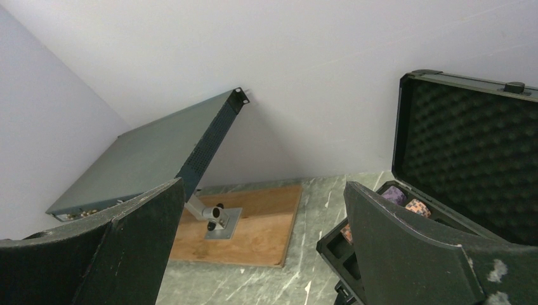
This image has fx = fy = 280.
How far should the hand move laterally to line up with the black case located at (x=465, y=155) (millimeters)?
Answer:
303 right
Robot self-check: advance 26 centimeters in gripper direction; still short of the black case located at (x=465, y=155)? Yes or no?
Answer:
No
